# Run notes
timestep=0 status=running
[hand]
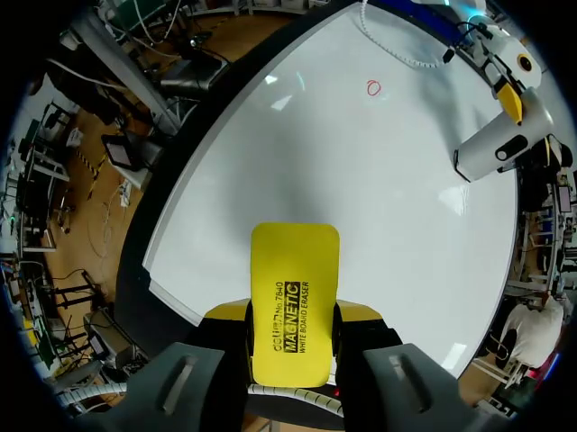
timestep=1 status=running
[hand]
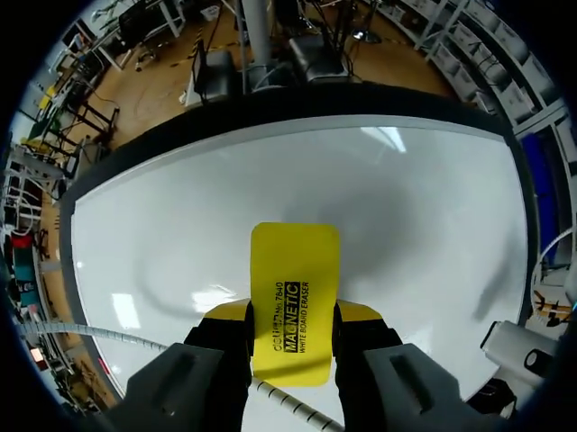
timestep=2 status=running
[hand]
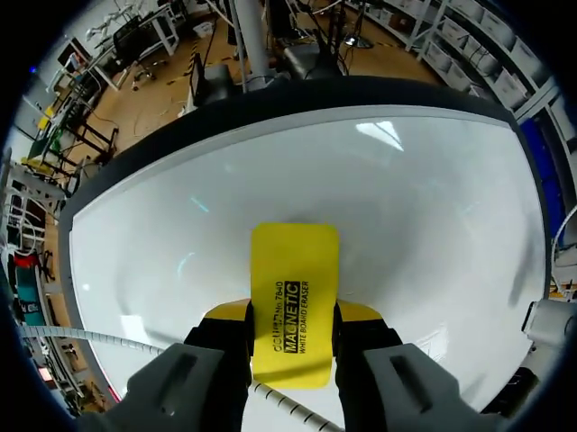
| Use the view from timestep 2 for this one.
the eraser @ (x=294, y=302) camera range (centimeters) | 8.9 |
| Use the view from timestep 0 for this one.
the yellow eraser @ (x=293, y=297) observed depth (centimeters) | 9.2 |
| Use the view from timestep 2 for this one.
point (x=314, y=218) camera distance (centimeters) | 13.3 |
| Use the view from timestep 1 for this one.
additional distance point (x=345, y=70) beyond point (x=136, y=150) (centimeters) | 49.0 |
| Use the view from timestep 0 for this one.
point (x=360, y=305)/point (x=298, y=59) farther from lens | point (x=298, y=59) |
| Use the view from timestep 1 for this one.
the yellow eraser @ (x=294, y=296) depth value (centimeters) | 9.0 |
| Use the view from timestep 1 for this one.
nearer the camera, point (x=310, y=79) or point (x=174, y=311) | point (x=174, y=311) |
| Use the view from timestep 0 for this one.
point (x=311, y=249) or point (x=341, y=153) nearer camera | point (x=311, y=249) |
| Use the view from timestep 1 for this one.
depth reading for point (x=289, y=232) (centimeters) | 9.6 |
